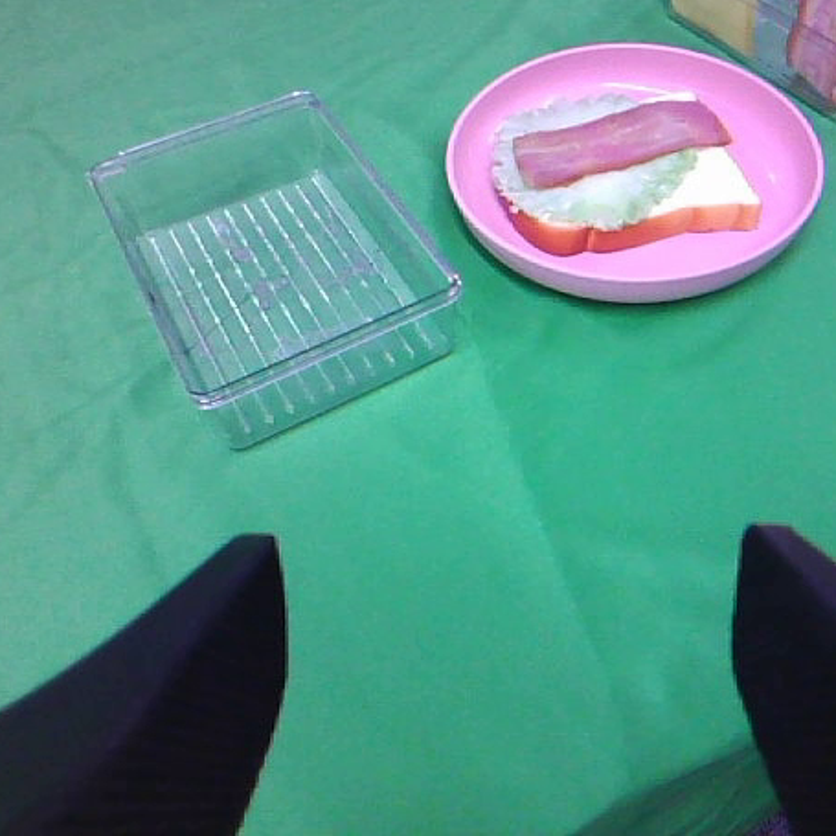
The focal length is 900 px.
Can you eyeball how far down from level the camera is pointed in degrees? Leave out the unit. 54
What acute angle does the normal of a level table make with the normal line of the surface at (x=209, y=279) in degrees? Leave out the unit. 0
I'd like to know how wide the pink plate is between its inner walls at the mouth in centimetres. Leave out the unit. 19
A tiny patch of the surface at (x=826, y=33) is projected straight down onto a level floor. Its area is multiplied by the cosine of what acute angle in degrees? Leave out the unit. 85
